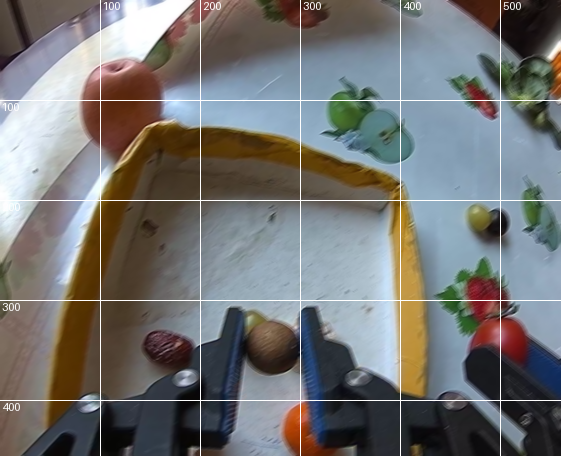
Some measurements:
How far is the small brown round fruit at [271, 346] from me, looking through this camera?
4.2 inches
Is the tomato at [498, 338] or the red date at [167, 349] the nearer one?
the tomato
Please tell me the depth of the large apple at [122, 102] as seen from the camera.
7.8 inches
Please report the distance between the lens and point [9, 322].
5.6 inches
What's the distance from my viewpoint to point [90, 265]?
5.7 inches
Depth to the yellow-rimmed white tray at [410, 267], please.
7.7 inches
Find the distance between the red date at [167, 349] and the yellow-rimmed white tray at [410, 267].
6.1 inches
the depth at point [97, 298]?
6.1 inches
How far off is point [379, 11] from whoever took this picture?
13.4 inches
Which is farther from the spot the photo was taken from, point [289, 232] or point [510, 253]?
point [510, 253]
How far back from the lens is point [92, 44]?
13.6 inches
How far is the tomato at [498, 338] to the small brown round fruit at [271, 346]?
3.8 inches
